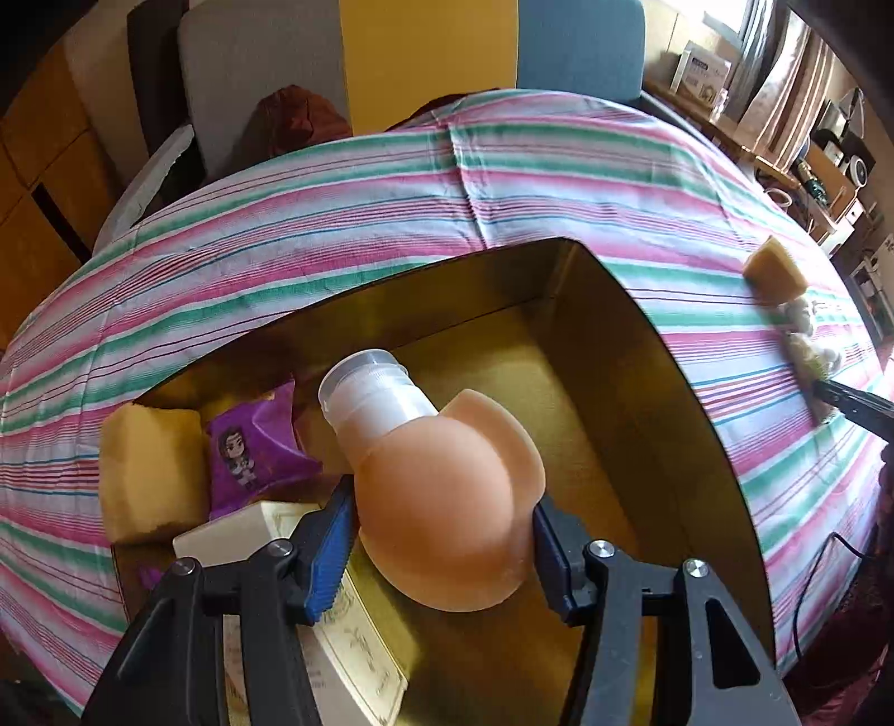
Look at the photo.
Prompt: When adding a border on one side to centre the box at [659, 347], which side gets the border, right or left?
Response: right

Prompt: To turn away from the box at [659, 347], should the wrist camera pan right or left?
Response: left

